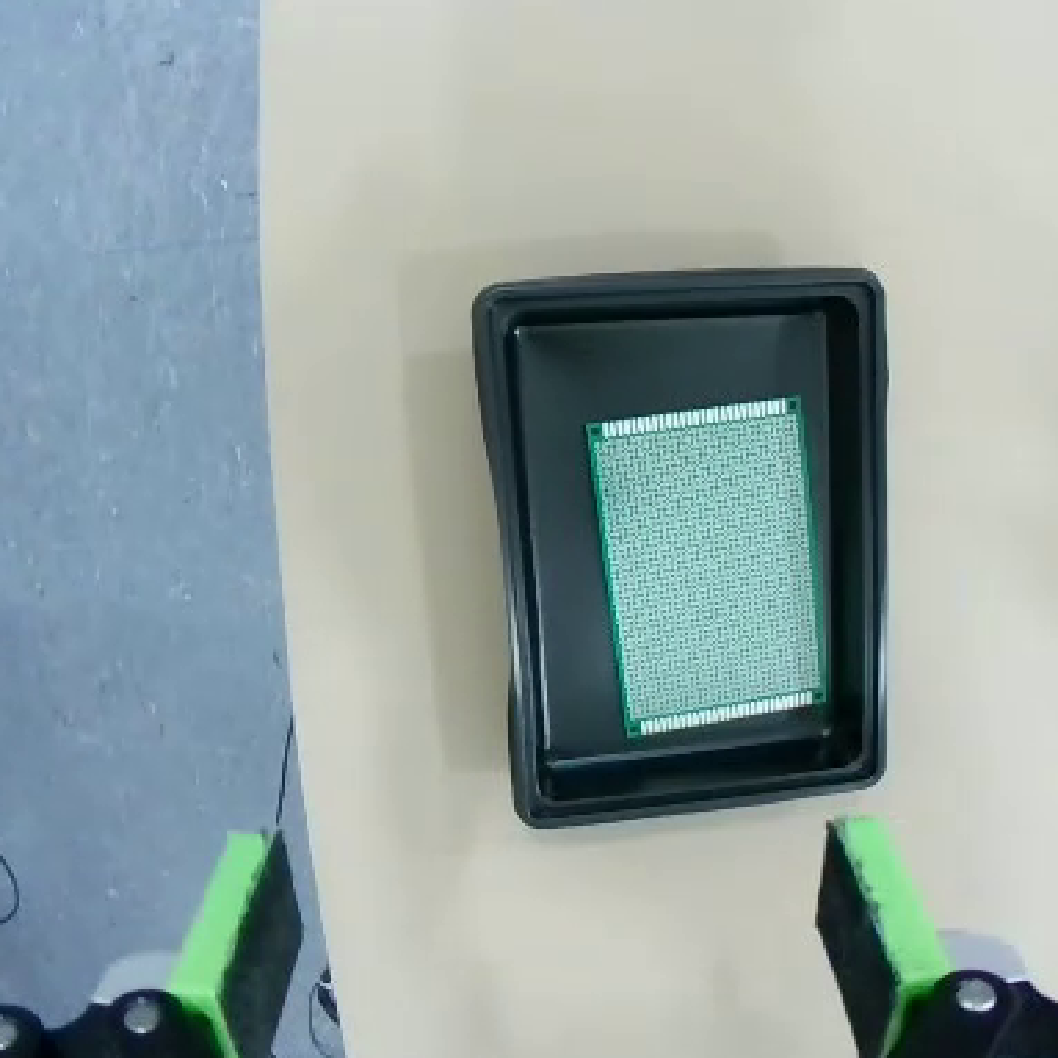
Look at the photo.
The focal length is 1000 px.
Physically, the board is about twelve centimetres in length.
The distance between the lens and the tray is thirty-five centimetres.
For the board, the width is eight centimetres.
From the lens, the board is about thirty-six centimetres away.
